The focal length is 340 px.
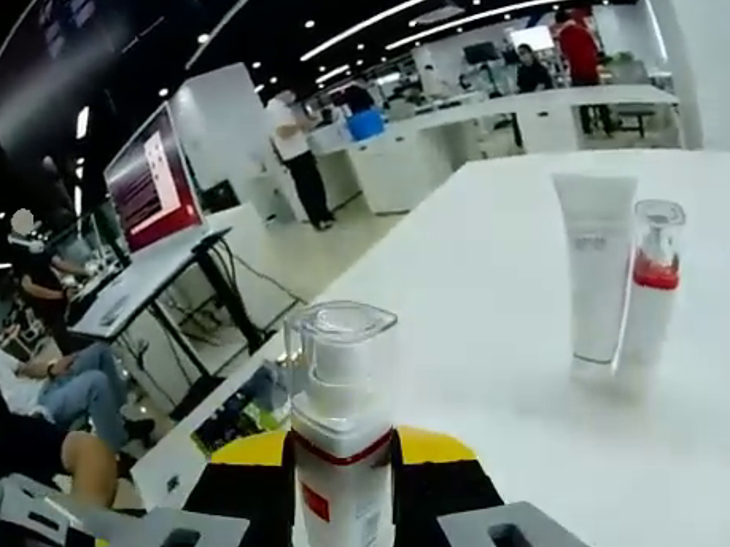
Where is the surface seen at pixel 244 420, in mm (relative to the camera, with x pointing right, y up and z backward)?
(-146, -180, -365)

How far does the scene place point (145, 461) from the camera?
33.7 centimetres

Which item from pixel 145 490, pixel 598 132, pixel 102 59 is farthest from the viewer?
pixel 598 132

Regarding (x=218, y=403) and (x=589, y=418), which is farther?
(x=218, y=403)

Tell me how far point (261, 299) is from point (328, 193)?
6.963ft

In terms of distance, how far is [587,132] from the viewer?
313.1 centimetres

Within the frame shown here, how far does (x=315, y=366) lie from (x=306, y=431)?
0.072 feet

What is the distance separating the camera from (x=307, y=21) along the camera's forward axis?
12.534 feet

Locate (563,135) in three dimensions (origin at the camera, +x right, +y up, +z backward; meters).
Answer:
(1.324, 0.912, -1.812)

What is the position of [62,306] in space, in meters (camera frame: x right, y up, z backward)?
(-1.873, -0.185, -1.461)

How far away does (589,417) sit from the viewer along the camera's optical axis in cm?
22.2

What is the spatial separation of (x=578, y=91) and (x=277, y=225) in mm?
4020

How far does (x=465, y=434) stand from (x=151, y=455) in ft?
1.334

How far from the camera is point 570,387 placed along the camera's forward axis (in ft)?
0.845

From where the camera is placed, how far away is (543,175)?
71.8cm

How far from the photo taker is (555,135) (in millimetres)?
1844

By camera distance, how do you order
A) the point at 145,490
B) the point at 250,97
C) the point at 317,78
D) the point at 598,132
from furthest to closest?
the point at 317,78
the point at 250,97
the point at 598,132
the point at 145,490

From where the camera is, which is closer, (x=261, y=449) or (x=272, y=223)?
(x=261, y=449)

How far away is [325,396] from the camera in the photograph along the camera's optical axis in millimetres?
86

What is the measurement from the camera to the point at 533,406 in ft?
0.851

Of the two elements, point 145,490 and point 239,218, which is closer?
point 145,490

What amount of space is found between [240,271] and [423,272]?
1.665m

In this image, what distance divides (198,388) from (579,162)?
195.7 cm
